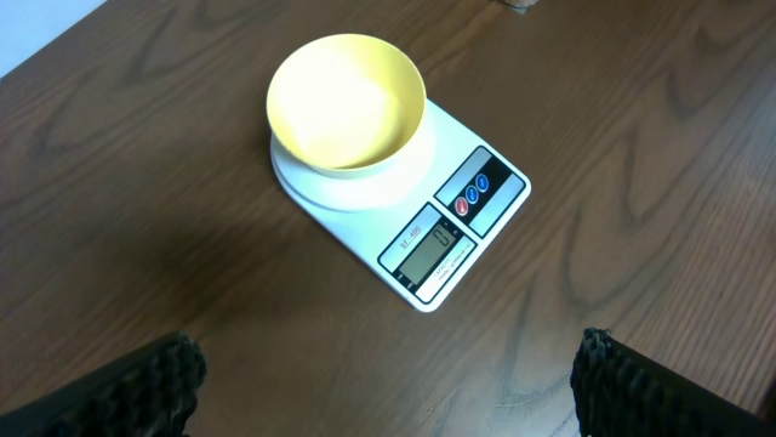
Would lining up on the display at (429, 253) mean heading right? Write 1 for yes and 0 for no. 1
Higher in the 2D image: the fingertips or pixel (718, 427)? the fingertips
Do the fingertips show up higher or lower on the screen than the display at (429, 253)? lower
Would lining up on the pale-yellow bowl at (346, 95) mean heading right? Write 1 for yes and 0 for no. 0
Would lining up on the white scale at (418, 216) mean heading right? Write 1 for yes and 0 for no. 1
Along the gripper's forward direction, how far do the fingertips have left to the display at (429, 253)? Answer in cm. 20.6 cm
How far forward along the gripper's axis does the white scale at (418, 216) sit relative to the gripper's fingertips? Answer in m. 0.225 m
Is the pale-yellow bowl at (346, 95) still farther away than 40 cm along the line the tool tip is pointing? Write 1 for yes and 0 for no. 0
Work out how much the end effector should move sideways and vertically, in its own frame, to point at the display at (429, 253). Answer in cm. 3.1 cm right, then 9.4 cm down
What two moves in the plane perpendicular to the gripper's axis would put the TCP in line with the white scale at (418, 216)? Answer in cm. 2.3 cm right, then 7.1 cm down
